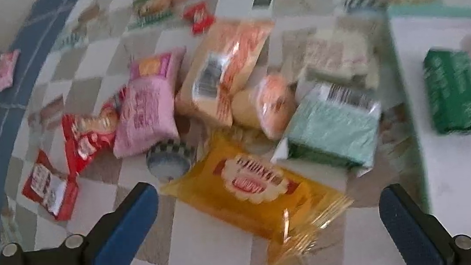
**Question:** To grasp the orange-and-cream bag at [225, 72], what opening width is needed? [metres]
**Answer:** 0.048m.

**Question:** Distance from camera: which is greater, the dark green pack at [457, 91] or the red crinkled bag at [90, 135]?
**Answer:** The red crinkled bag.

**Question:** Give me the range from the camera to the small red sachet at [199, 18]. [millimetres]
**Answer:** 270mm.

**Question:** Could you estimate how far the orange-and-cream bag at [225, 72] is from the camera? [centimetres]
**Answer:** 20.5cm.

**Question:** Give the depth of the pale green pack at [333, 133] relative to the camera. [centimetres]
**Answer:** 17.7cm.

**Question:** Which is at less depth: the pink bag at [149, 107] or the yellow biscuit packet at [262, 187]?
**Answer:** The yellow biscuit packet.

